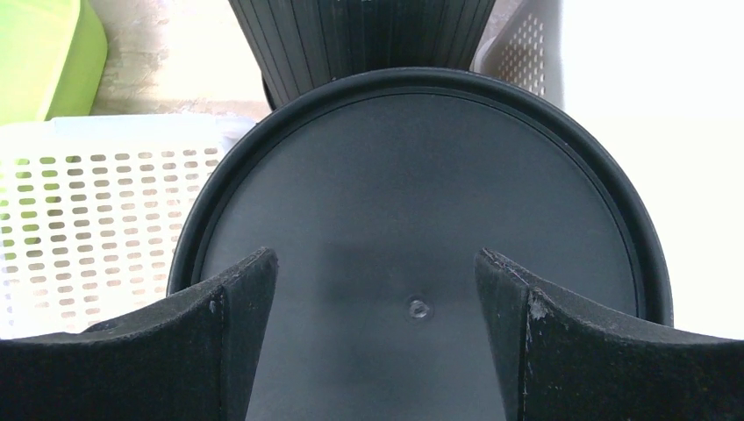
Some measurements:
[request] Verify: TCP axis passes within 0.43 in of the black bucket at <419, 166>. Yes or no?
[reply] no
[request] Sideways adjustment for the white basket at <104, 175>? In inches, please.
[reply] left: 9.5 in
[request] Would moving the gripper 9 in in its pointing direction leave it still before the white basket at <104, 175>? Yes or no?
[reply] no
[request] Would the gripper still be short of the black bucket at <419, 166> after advancing 1 in in the direction it points? Yes or no?
[reply] yes
